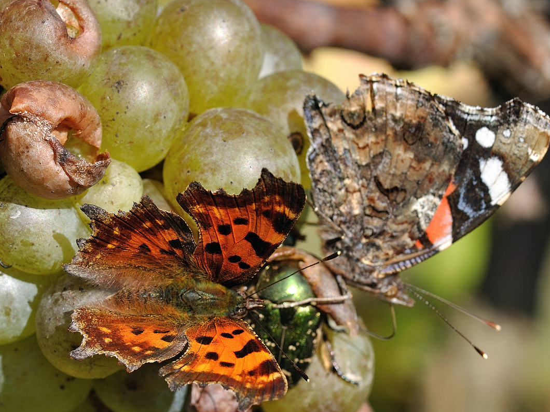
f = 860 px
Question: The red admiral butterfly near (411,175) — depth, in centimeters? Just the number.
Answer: 12.4

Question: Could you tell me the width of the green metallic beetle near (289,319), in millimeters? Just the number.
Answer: 9

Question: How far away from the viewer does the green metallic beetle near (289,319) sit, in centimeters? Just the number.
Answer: 11.2

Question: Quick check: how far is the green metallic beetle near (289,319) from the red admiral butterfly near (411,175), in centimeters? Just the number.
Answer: 3.0

